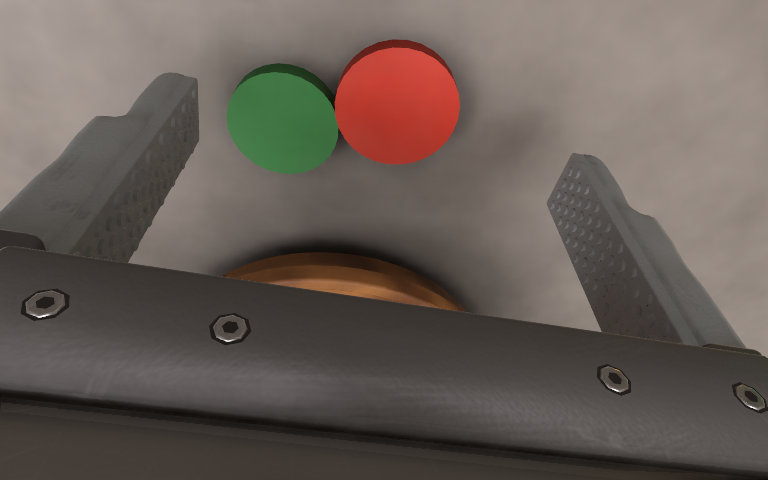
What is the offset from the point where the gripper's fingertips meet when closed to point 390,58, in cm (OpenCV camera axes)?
(0.1, -3.1, 1.3)

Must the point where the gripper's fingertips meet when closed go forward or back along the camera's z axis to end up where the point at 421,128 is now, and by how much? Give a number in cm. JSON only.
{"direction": "forward", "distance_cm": 2.9}

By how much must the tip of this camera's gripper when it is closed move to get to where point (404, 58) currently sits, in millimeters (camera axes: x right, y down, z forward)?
(6, -31, 13)

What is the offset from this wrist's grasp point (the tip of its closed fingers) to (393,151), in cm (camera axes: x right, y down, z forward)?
(0.2, -0.5, 3.5)

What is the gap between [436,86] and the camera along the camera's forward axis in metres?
0.169

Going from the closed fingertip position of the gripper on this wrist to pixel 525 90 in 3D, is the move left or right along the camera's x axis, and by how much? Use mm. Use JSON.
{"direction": "right", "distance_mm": 50}

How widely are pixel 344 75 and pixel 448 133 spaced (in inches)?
1.68

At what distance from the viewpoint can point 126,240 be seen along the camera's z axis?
0.340 ft

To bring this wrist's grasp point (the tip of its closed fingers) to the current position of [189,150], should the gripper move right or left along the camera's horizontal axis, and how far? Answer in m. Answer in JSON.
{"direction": "left", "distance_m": 0.055}

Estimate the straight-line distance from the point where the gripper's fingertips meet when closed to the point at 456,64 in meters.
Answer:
0.046

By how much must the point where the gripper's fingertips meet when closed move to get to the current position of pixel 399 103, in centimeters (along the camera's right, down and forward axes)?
(0.4, -1.9, 2.3)

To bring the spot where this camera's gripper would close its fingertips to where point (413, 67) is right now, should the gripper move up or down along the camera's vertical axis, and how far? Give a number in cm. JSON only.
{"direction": "up", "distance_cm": 2.9}

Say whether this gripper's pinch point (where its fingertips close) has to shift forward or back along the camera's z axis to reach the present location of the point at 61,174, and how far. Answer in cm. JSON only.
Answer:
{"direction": "back", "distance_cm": 5.7}

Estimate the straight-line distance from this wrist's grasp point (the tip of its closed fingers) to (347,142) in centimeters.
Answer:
4.6

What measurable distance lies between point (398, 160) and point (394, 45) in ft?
0.139

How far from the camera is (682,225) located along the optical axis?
0.218 metres

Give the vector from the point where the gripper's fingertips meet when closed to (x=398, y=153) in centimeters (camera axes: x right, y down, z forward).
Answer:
(0.4, -0.4, 3.6)

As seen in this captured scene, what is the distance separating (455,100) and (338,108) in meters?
0.041

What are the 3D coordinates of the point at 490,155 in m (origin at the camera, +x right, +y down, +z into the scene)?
(0.042, -0.033, 0.196)

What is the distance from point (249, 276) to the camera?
0.675 feet
